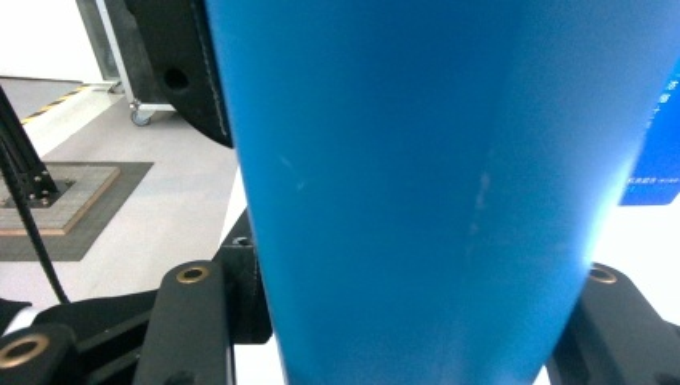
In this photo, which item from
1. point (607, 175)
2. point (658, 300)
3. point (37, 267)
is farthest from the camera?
point (37, 267)

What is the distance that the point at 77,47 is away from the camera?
2.659 m

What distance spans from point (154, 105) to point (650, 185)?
2.367 metres

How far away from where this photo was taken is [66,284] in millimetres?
1050

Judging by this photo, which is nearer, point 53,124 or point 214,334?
point 214,334

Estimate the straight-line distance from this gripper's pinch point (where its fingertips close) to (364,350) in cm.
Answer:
5.7

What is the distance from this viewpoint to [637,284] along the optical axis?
0.231 meters

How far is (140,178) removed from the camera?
1.560 meters

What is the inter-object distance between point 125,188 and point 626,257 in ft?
5.509

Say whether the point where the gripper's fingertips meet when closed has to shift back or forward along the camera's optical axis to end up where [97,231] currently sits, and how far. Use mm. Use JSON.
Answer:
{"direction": "forward", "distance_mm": 1147}

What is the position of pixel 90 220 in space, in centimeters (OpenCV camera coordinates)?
(-94.1, 10.8, 130.9)

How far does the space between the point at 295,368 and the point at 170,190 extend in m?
1.595

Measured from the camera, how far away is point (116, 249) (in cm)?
118.5

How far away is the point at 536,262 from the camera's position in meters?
0.049

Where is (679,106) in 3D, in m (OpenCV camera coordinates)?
(0.245, -0.061, 0.250)

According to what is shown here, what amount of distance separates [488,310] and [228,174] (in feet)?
5.407

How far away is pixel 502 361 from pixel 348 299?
0.032 metres

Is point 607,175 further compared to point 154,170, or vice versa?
point 154,170

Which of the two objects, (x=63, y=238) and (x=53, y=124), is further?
(x=53, y=124)

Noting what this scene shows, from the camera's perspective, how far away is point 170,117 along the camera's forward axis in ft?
7.071

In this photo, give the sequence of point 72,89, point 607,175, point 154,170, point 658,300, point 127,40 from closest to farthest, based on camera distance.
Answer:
point 607,175 → point 658,300 → point 154,170 → point 127,40 → point 72,89

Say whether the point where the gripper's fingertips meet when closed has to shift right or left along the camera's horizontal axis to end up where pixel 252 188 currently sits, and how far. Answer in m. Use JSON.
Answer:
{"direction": "left", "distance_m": 0.021}

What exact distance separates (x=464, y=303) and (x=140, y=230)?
1438 millimetres

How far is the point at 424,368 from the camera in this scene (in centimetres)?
6.0

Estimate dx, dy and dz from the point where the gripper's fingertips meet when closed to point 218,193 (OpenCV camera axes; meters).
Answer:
(-0.520, -0.001, 1.366)

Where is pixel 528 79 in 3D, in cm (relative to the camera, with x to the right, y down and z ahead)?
(1.9, -1.1, 3.5)

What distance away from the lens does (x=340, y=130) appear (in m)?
0.040
